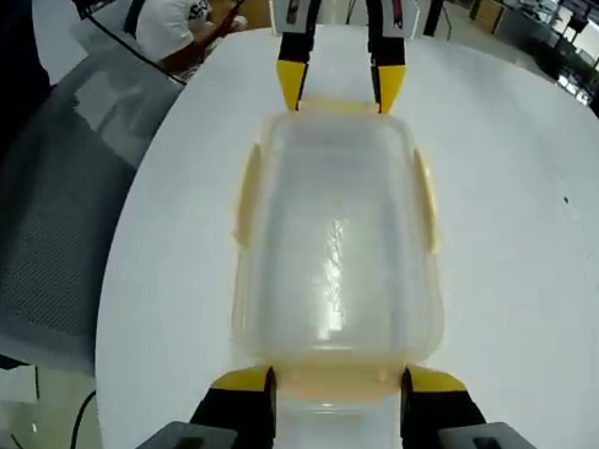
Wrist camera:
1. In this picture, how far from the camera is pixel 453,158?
The camera is 25.7 cm from pixel 453,158.
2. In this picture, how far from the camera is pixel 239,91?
The camera is 34.7 cm from pixel 239,91.
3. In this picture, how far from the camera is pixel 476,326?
The camera is 16.9 cm from pixel 476,326.
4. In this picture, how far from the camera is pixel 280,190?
The camera is 21.8 cm from pixel 280,190.
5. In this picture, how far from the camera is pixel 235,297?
The camera is 20.0 cm from pixel 235,297.
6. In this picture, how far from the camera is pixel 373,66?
The camera is 16.2 cm from pixel 373,66.
